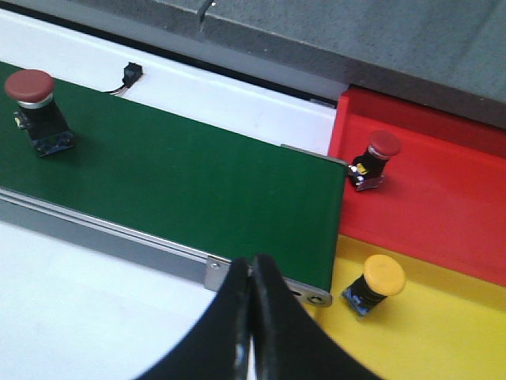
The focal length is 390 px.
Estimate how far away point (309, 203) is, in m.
0.386
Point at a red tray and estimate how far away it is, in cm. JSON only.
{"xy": [436, 211], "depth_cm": 48.8}
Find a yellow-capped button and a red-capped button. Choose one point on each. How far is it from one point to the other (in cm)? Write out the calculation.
Yellow-capped button: at (383, 273), depth ≈ 34.5 cm
Red-capped button: at (30, 86), depth ≈ 33.7 cm
Gap in the image plane ≈ 34.6 cm
Depth gap = 34.5 - 33.7 = 0.8 cm
Total distance = √(gap in the image plane² + depth gap²) = √(34.6² + 0.8²) = 34.6 cm
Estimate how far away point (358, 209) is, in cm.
47.3
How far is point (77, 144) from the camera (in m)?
0.390
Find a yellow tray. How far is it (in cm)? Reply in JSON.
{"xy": [439, 330], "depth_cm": 39.6}
